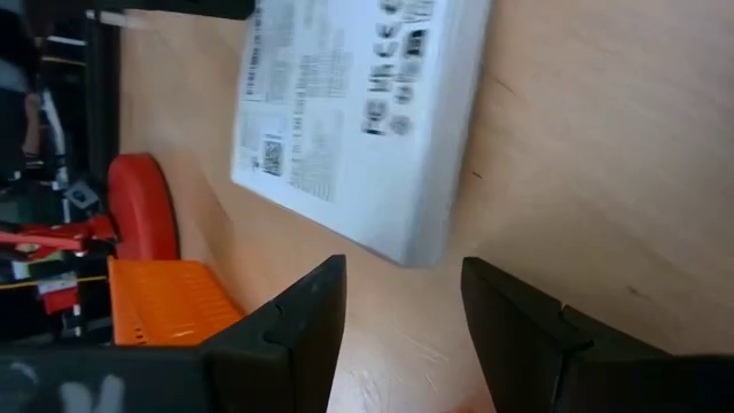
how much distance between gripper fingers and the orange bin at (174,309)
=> Close to 16.9 cm.
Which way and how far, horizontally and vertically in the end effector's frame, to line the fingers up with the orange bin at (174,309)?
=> Move the gripper 12.5 cm left and 7.3 cm down.
